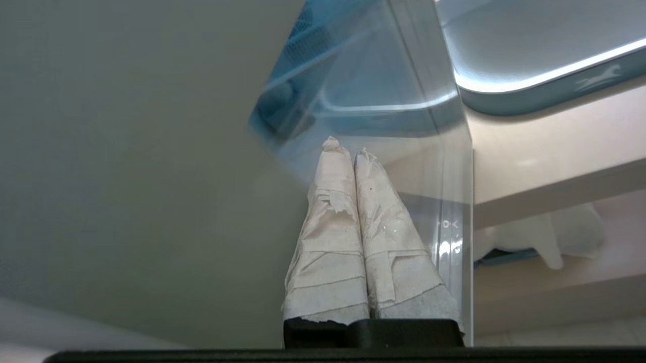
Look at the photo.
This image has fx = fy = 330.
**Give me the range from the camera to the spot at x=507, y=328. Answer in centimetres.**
Estimated at 104.6 cm.

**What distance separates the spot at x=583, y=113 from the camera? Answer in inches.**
18.0 in, roughly.

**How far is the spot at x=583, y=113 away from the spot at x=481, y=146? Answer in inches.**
Roughly 5.4 in in a straight line.

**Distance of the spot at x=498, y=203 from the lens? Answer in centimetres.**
46.5 cm, roughly.

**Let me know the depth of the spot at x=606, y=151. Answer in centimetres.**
It's about 41.8 cm away.

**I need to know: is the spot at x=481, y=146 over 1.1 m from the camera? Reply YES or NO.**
NO

